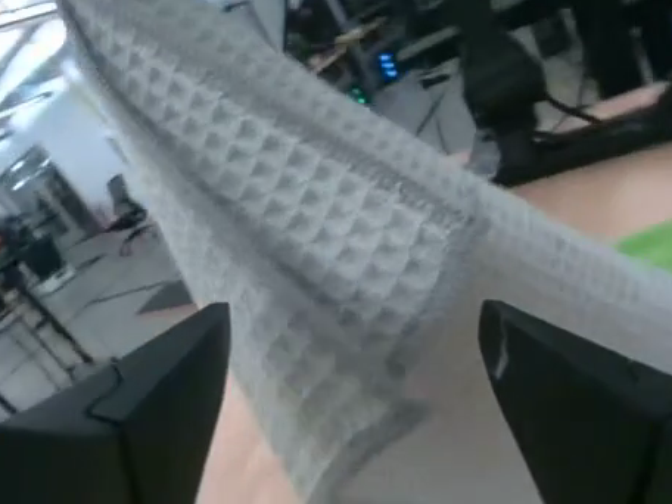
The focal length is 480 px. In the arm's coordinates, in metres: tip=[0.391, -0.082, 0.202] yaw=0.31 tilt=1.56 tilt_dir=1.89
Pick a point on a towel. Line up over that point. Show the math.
Towel: at (326, 226)
Spot straight below the gripper: below the image
Error right in the image ~ 0.001 m
Error up in the image ~ 0.021 m
Image right, in the arm's axes = (cos(yaw), sin(yaw)) = (cos(0.31), sin(0.31)) = (0.952, 0.305)
Image up, in the arm's axes = (-sin(yaw), cos(yaw)) = (-0.305, 0.952)
Move = error right * image right + error up * image up = 0.001 * (0.952, 0.305) + 0.021 * (-0.305, 0.952) = (-0.005, 0.020) m
New position = tip + move = (0.391, -0.082) + (-0.005, 0.020) = (0.386, -0.062) m
Distance to move = sqrt((-0.005)**2 + 0.020**2) = 0.021 m
Lined up before moving (within 0.02 m)? 0.021 >= 0.02, so no
